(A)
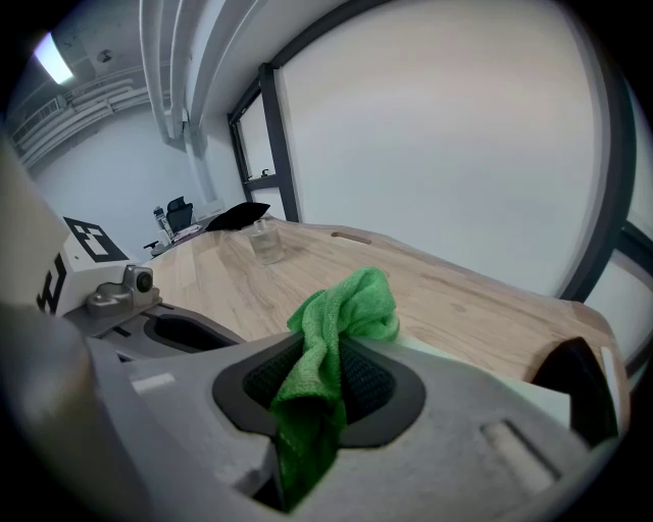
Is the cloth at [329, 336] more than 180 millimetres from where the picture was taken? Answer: Nope
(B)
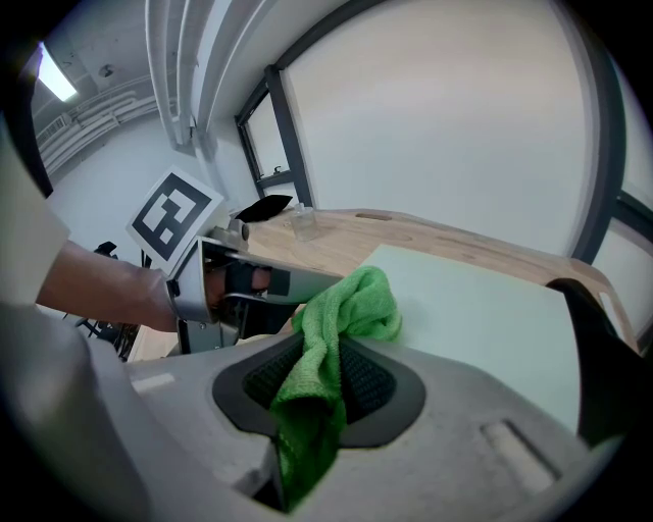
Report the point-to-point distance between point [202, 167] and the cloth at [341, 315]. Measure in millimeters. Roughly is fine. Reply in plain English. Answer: It comes to 2654 millimetres.
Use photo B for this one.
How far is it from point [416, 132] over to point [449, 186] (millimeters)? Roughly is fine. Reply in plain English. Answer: approx 271 millimetres
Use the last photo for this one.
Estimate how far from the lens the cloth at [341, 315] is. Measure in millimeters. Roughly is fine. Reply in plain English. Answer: The depth is 101 millimetres.
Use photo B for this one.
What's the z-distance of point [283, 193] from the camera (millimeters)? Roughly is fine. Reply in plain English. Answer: Roughly 1434 millimetres.
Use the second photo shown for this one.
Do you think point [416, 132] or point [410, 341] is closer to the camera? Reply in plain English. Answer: It's point [410, 341].
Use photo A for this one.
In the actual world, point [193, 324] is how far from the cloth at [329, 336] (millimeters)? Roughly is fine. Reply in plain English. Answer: I'd say 123 millimetres.
